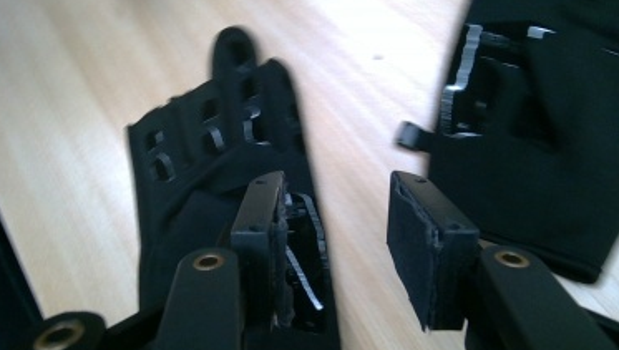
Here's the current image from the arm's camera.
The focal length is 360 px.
From this vantage point, how far off is the spot at pixel <483, 105>, in millimeters? Answer: About 186 mm
Range to the spot at pixel <180, 135>, in millimeters? Answer: About 197 mm
What's the distance from my viewpoint to the spot at pixel <553, 5>, in millimeters? Answer: About 192 mm
Give the depth of the spot at pixel <292, 166> relative to the camera. Use millimeters. Answer: About 192 mm
How far into the scene is the spot at pixel <420, 173>, counting from the camera, in millimeters? Answer: About 190 mm
How far from the camera would you say the spot at pixel <302, 203> is, in millimeters? Answer: About 189 mm
Along the viewing direction, how far away is the spot at pixel <287, 15>, in millimeters? Answer: About 225 mm
